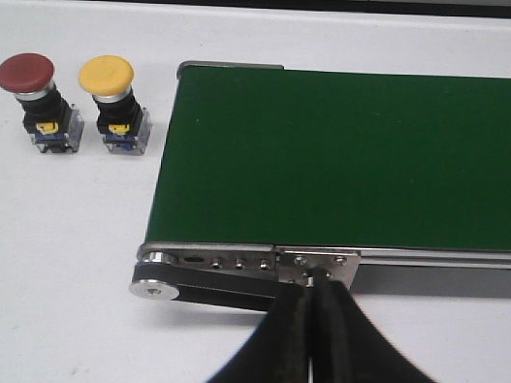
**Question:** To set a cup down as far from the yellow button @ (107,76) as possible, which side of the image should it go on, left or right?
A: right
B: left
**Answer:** A

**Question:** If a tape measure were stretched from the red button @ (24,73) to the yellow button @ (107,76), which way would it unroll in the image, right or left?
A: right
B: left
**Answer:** A

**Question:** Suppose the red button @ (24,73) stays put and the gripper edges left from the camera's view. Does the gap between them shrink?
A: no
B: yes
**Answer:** B

